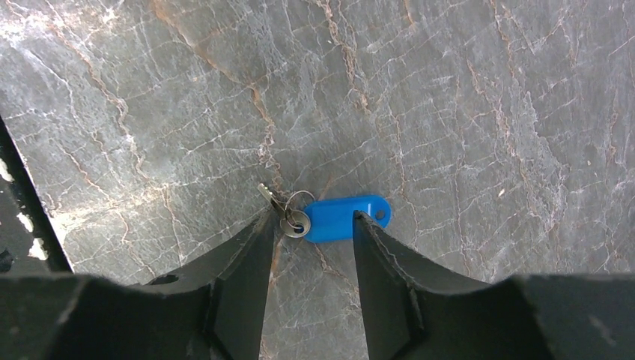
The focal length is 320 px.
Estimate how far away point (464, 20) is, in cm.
16.5
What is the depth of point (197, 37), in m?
0.129
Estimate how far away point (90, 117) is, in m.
0.124
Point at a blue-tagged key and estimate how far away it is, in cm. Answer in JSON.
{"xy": [329, 213], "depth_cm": 15.6}
